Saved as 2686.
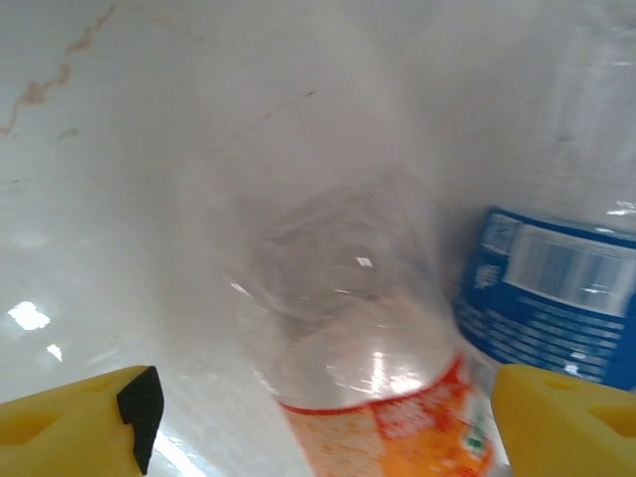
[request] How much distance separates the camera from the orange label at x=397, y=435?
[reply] approximately 3.8 inches
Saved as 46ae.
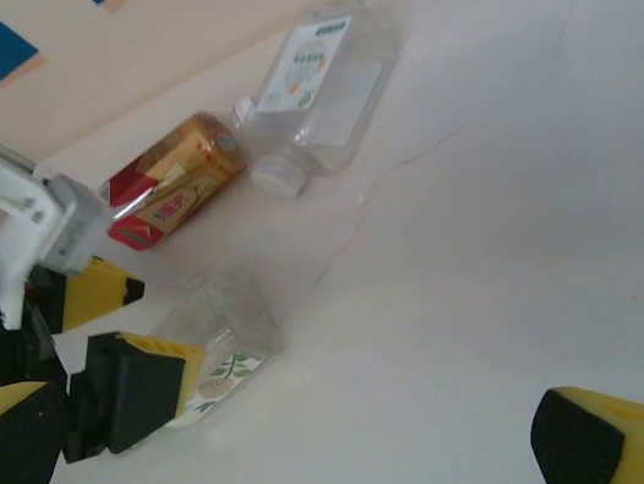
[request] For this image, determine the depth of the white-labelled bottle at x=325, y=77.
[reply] approximately 13.9 inches
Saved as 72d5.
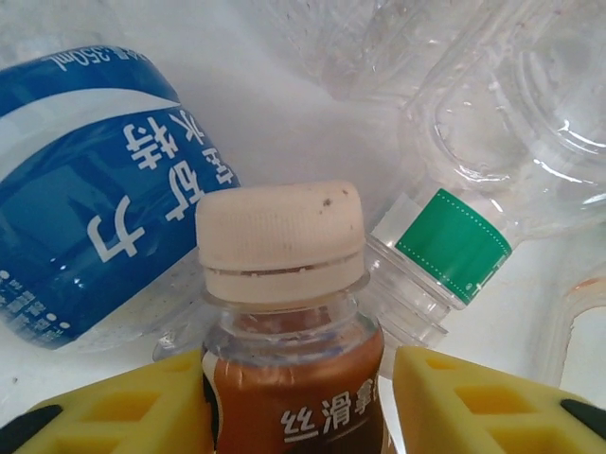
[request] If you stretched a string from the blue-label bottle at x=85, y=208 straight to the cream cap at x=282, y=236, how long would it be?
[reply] approximately 1.5 inches
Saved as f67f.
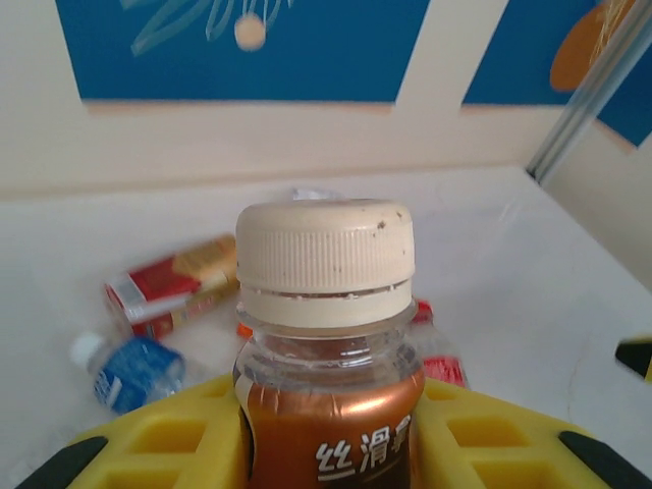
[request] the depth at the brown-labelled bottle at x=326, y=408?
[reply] approximately 2.3 inches
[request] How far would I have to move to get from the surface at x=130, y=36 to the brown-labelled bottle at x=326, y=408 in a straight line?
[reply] approximately 19.1 inches
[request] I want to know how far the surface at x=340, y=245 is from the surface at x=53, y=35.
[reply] approximately 19.1 inches
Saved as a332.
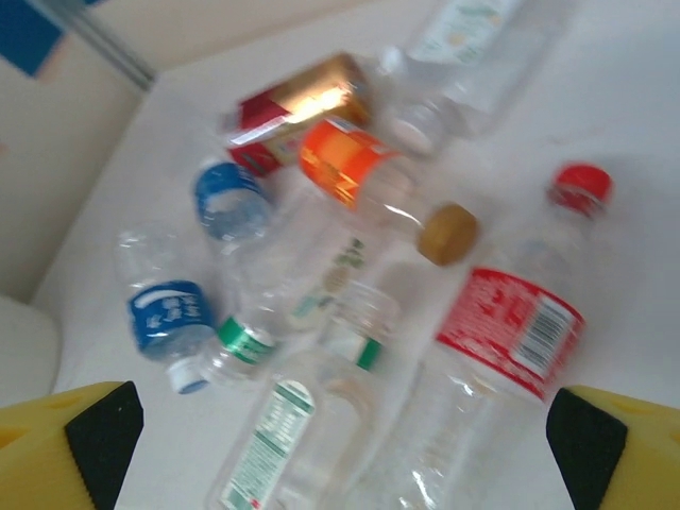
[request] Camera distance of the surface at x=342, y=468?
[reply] approximately 10.4 inches
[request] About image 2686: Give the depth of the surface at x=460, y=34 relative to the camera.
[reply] approximately 6.2 inches
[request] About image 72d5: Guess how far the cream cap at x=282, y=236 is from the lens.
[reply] approximately 2.3 inches
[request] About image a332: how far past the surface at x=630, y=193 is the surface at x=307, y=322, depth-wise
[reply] approximately 2.1 inches
